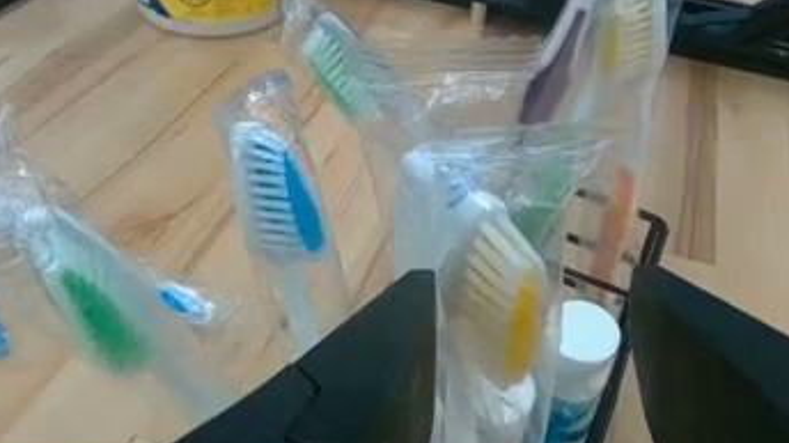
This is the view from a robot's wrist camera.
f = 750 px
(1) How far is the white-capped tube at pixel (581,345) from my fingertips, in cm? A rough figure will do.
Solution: 11 centimeters, roughly.
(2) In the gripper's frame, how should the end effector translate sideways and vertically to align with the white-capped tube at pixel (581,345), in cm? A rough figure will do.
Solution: Move 2 centimeters right and 7 centimeters down.
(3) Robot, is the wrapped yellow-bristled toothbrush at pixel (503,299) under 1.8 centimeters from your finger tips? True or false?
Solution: True.
